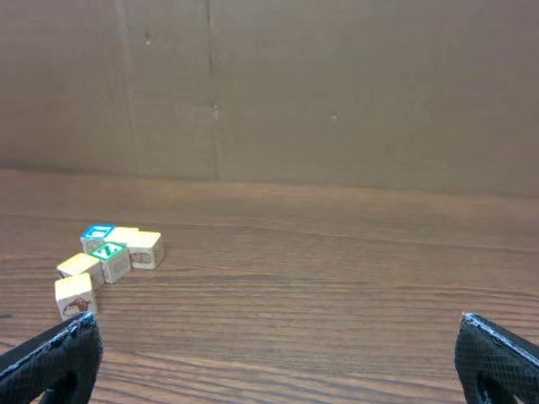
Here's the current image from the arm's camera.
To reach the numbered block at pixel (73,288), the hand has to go left.
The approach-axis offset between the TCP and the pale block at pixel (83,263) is 24 cm.
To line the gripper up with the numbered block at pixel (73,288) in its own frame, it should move 19 cm left and 14 cm down.
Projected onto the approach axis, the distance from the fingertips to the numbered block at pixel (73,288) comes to 20 cm.
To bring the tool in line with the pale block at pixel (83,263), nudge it left.
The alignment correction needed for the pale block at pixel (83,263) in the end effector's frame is 20 cm left and 14 cm down.
